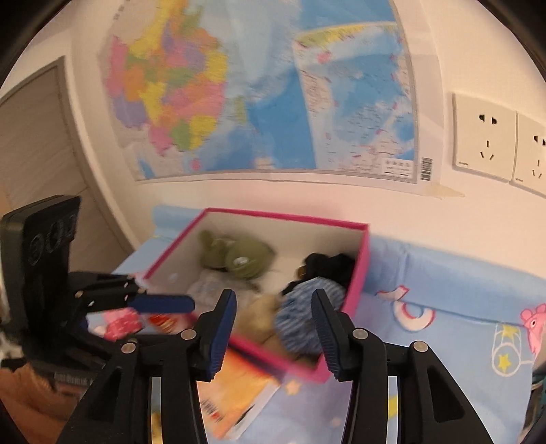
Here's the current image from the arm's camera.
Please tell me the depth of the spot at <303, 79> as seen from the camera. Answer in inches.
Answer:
7.6 inches
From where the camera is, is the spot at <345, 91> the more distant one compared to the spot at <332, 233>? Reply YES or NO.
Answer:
NO
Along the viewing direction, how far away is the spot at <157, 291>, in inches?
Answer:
11.8 inches
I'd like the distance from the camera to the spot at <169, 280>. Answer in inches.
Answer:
12.5 inches
